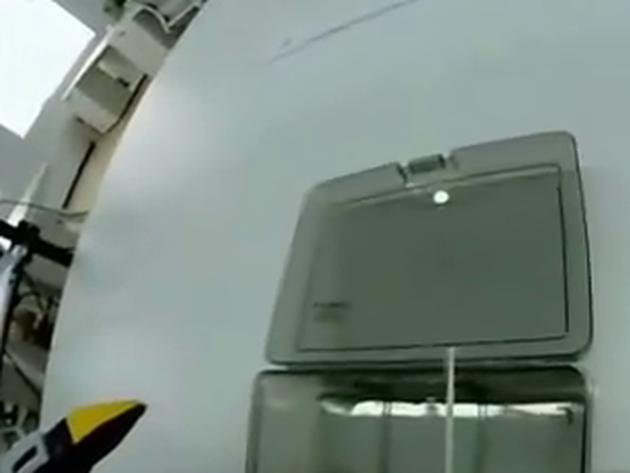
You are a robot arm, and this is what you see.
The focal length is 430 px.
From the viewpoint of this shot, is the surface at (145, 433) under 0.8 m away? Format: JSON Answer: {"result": true}
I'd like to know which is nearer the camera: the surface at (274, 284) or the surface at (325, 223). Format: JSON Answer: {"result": "surface at (325, 223)"}
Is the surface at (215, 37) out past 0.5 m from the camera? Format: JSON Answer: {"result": true}
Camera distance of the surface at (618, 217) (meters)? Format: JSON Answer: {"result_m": 0.174}
